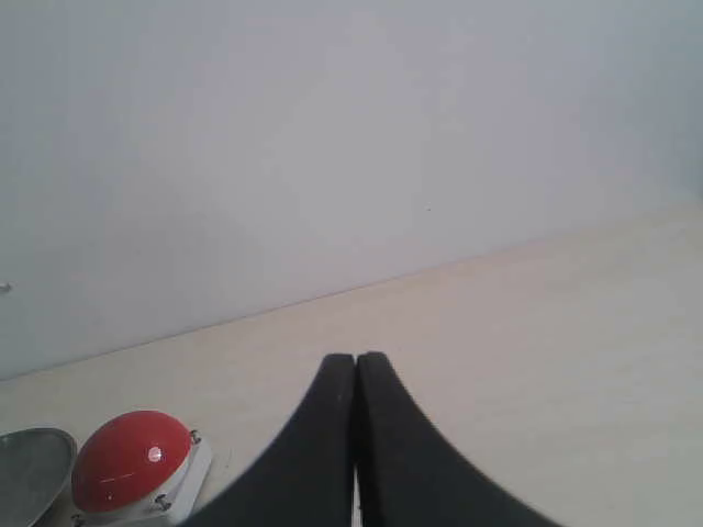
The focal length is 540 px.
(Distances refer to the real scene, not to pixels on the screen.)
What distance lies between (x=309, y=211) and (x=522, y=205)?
253 millimetres

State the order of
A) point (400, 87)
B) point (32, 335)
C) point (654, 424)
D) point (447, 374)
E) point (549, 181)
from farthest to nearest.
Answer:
point (32, 335)
point (549, 181)
point (400, 87)
point (447, 374)
point (654, 424)

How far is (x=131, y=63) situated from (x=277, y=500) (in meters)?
0.587

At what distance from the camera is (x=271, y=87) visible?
580 millimetres

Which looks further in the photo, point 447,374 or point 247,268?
point 247,268

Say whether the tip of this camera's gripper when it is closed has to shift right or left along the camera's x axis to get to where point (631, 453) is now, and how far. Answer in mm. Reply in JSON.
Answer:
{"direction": "right", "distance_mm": 181}

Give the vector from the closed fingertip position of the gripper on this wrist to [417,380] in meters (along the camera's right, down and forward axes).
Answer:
(0.059, 0.089, 0.362)

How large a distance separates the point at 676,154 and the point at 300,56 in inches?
17.30

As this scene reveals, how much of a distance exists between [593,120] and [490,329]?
27.1 cm

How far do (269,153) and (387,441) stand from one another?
0.552 metres

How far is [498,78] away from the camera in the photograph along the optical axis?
0.585 m

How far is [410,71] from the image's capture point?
0.579m

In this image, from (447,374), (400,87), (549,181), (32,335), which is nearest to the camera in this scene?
(447,374)

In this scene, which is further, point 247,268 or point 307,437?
point 247,268

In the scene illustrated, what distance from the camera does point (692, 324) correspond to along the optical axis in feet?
1.499

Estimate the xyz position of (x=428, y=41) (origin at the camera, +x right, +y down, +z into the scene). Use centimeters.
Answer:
(8.2, -21.0, 56.6)

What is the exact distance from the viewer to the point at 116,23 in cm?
55.0

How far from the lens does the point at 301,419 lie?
88 millimetres

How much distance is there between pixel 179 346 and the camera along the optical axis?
2.212 ft

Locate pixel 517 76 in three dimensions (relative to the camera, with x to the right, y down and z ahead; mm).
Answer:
(180, -179, 584)

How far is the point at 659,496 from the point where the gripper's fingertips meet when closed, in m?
0.295

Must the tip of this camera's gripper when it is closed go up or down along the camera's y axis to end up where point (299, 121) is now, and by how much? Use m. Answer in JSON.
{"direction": "up", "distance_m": 0.168}

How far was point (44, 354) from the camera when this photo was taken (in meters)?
0.708

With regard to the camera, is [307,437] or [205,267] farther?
[205,267]

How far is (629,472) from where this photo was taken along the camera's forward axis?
34.2cm

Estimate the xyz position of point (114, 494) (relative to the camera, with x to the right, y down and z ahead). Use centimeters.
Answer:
(-16.4, 17.5, 38.1)

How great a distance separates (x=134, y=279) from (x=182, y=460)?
321mm
